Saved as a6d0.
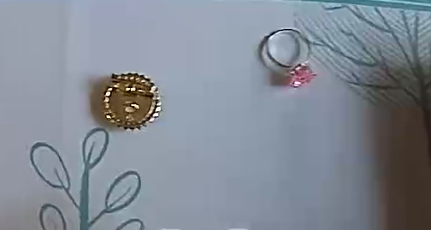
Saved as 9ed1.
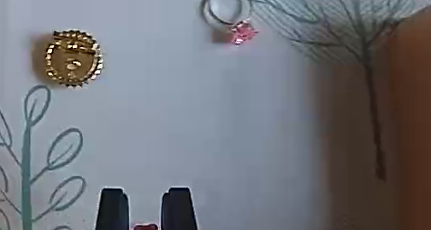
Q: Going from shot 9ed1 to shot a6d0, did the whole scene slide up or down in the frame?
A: Down.
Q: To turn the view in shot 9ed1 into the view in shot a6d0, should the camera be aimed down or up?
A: Up.
